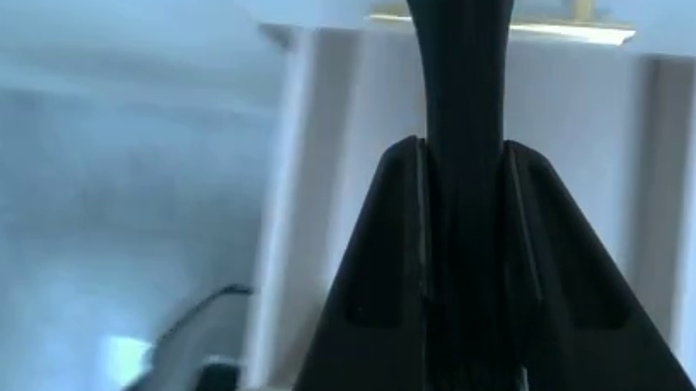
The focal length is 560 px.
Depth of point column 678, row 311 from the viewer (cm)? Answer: It's roughly 43.3 cm from the lens.
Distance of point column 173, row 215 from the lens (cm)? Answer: Looks like 114.7 cm.
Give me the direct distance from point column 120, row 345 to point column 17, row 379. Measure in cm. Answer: The distance is about 25.0 cm.
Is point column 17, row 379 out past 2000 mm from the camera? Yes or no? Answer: no
